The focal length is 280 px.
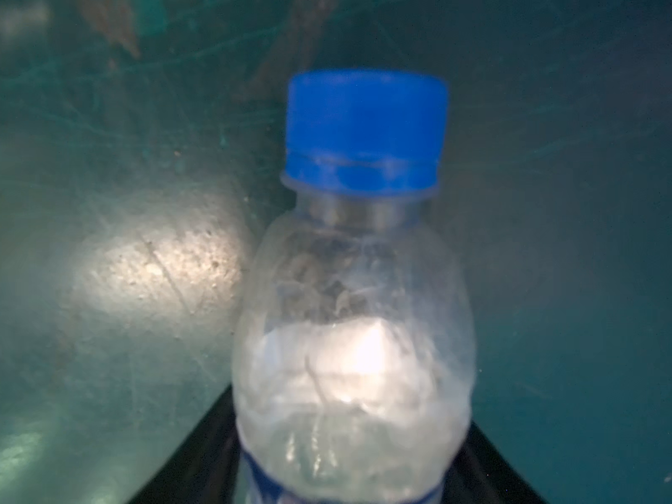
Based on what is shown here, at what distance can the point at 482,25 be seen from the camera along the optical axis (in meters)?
0.07

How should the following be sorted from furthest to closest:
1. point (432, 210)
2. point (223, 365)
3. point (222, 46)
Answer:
point (223, 365), point (432, 210), point (222, 46)

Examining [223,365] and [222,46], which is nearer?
[222,46]

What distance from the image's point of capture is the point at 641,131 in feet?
0.28

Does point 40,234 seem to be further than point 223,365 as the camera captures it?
No

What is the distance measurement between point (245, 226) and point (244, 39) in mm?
47

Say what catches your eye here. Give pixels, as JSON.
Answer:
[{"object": "clear blue-capped bottle", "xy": [353, 305]}]

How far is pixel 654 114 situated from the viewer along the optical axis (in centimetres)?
8.4

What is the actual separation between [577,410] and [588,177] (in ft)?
0.39

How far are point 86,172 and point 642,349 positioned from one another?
22.2 cm

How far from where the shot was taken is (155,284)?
9.5 cm

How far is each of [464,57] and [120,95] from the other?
90 millimetres

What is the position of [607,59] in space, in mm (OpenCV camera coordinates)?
(74, -49, 76)

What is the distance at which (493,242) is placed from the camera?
3.93 inches

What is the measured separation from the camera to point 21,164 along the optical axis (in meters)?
0.07

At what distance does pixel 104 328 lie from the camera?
101 millimetres

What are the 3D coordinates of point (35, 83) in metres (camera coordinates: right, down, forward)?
(-0.075, -0.039, 0.065)

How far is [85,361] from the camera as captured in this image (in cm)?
10.7
